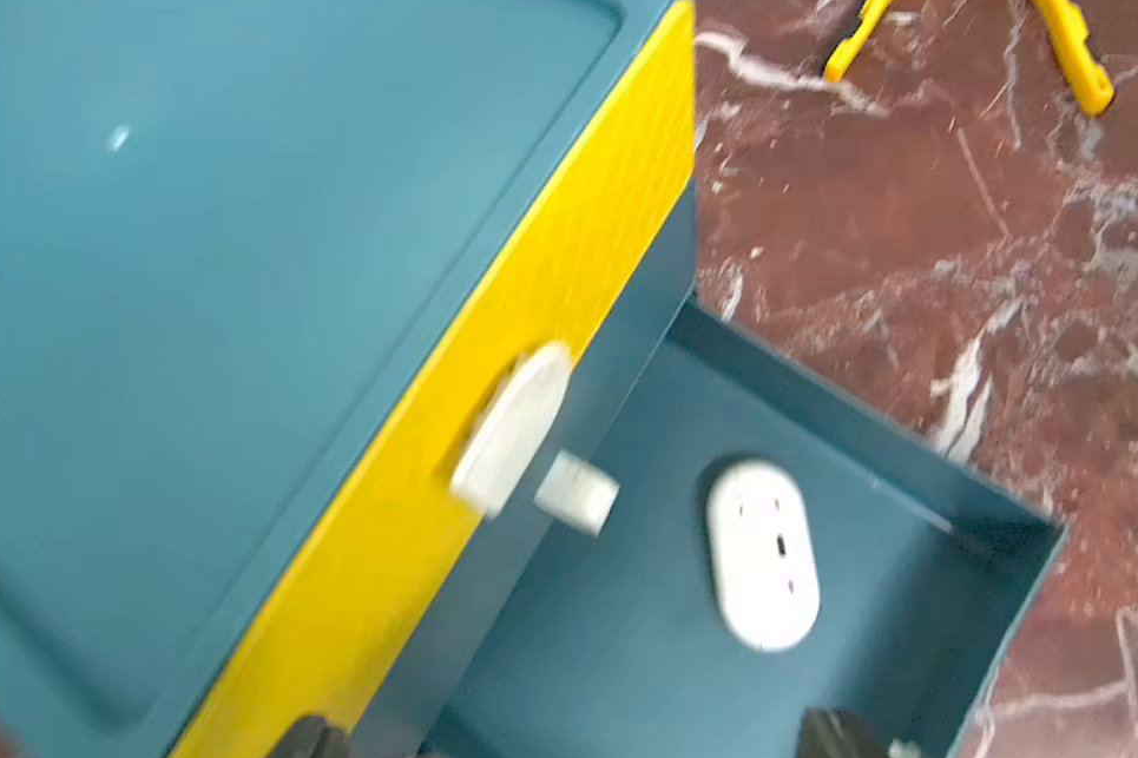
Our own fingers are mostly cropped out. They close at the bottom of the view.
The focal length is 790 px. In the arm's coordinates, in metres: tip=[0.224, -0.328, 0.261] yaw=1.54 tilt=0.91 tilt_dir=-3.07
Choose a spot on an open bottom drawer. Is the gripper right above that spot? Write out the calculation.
Open bottom drawer: at (998, 611)
Going straight down, the gripper lands at: (649, 706)
Offset right in the image ~ 0.129 m
Offset up in the image ~ 0.029 m
Image right, in the arm's axes = (cos(yaw), sin(yaw)) = (cos(1.54), sin(1.54)) = (0.031, 1.000)
Image up, in the arm's axes = (-sin(yaw), cos(yaw)) = (-1.000, 0.031)
Move = offset right * image right + offset up * image up = 0.129 * (0.031, 1.000) + 0.029 * (-1.000, 0.031) = (-0.025, 0.130) m
Target = tip + move = (0.224, -0.328) + (-0.025, 0.130) = (0.199, -0.198) m
Distance to move = sqrt((-0.025)**2 + 0.130**2) = 0.132 m
Lined up (within 0.02 m)? 0.132 >= 0.02, so no
